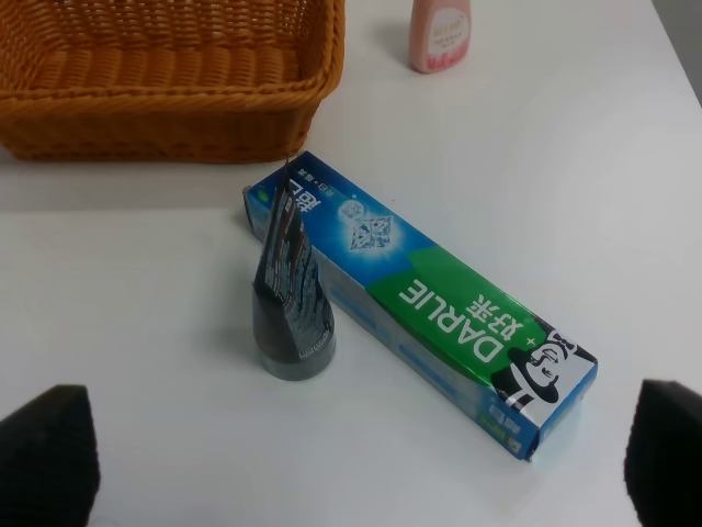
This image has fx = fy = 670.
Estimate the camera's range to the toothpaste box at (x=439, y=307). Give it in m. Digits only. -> 0.381
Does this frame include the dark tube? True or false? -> True
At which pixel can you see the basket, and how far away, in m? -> (x=165, y=121), 0.450 m
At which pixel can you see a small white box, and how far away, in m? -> No small white box in view
